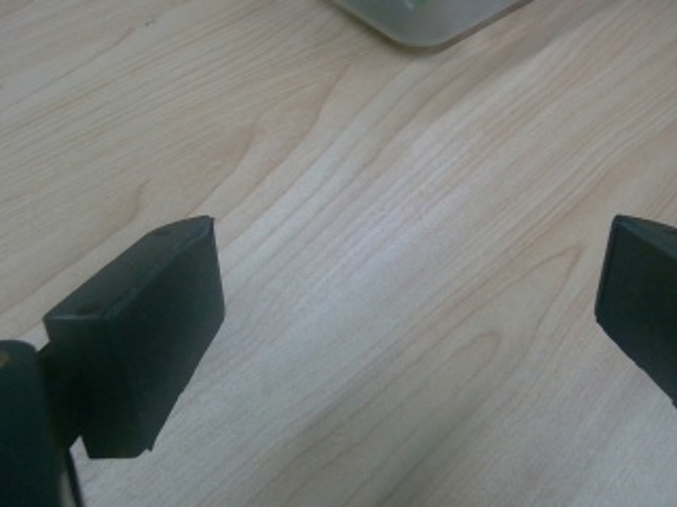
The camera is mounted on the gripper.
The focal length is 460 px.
**Question:** Depth of pixel (159, 167) from the viewer (inches)?
**Answer:** 7.4

**Question:** Depth of pixel (271, 91) from the viewer (inches)?
**Answer:** 8.3

**Question:** Depth of pixel (502, 336) from the viewer (inches)?
**Answer:** 5.6

**Question:** Depth of pixel (629, 387) from the viewer (inches)?
**Answer:** 5.2

**Question:** Depth of pixel (631, 74) from the viewer (inches)?
**Answer:** 8.3

**Question:** Depth of pixel (551, 184) from the viewer (inches)?
**Answer:** 6.9

**Question:** Could you estimate how far pixel (354, 94) is from the camera (inches)?
**Answer:** 8.2

